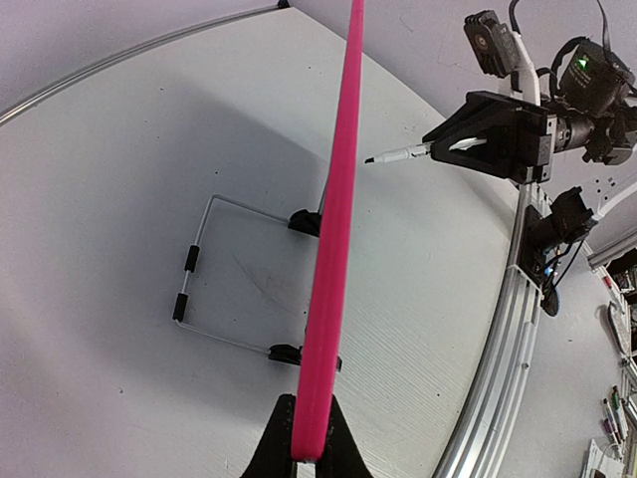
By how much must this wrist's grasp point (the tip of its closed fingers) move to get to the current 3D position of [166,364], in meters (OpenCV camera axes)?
(-0.134, 0.071, 0.188)

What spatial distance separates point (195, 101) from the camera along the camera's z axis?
45.0 cm

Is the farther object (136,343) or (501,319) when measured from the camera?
(501,319)

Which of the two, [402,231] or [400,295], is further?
[402,231]

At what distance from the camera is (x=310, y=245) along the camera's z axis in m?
0.403

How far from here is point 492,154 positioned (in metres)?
0.257

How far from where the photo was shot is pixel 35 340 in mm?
239

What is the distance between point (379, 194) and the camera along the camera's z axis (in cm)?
48.9

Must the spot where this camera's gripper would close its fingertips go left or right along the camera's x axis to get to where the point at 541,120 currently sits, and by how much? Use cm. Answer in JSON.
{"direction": "right", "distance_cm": 19.1}

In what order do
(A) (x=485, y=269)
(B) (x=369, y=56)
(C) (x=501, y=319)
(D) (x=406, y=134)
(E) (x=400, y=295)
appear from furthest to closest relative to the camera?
(B) (x=369, y=56)
(D) (x=406, y=134)
(A) (x=485, y=269)
(C) (x=501, y=319)
(E) (x=400, y=295)

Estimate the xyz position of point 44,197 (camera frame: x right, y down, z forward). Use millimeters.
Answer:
(-302, -40, 303)

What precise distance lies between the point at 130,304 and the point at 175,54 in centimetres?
42.1

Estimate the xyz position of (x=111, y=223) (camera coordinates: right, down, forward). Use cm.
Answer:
(-21.4, -1.0, 32.4)

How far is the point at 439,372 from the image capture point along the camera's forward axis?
38.3 cm

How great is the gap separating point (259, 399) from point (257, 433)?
0.034 m

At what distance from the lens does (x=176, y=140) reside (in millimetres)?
405

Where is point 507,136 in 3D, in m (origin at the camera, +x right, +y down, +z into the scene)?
(0.168, -0.082, 0.247)

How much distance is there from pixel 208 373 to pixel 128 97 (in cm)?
38.5

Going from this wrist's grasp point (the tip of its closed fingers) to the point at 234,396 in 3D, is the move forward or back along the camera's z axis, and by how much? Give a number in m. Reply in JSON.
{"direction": "forward", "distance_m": 0.197}

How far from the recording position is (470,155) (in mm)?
256

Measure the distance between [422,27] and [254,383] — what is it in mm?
743

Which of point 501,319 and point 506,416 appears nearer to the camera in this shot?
point 506,416

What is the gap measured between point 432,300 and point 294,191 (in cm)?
23.5

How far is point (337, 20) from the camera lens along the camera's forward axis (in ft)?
2.354

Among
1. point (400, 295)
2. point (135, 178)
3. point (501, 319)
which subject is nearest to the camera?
point (135, 178)

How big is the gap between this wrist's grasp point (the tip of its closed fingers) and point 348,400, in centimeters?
26.9

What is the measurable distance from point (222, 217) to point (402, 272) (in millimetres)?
240
